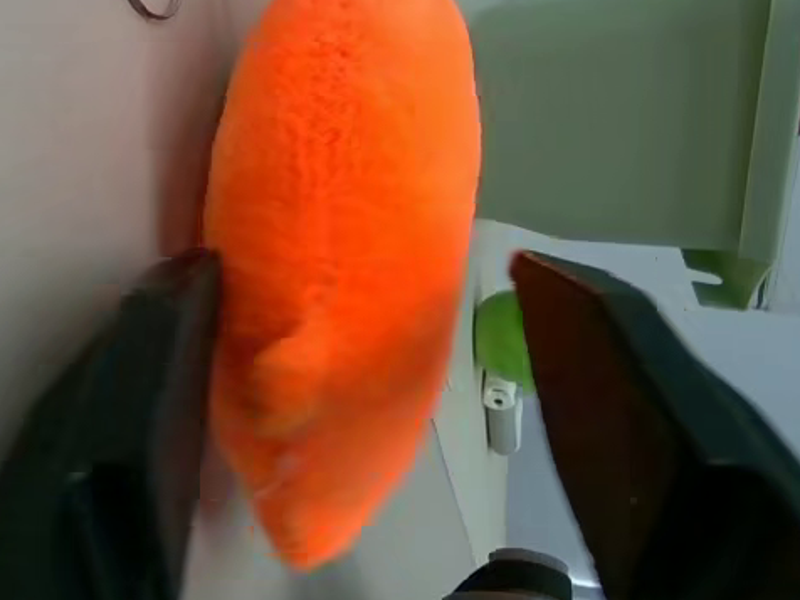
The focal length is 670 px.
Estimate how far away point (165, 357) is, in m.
0.072
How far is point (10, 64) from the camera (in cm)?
8.5
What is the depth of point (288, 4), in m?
0.101
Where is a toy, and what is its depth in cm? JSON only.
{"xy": [340, 214], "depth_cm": 9.2}
